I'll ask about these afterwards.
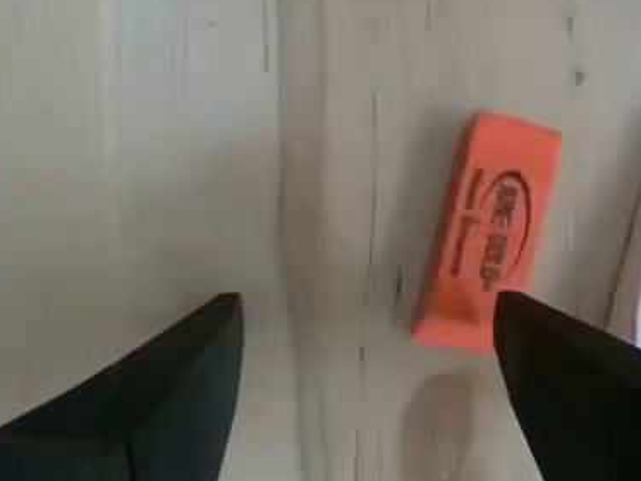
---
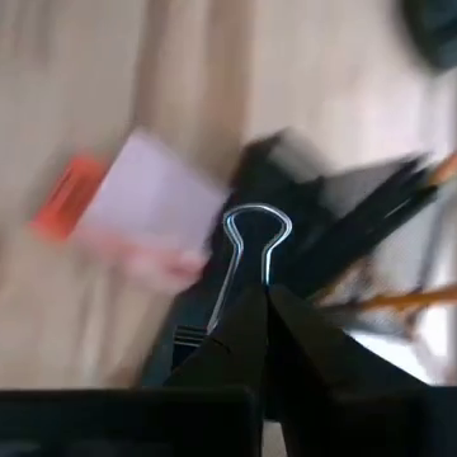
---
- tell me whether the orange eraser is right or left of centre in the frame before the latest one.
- Right
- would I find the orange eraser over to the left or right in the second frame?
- Left
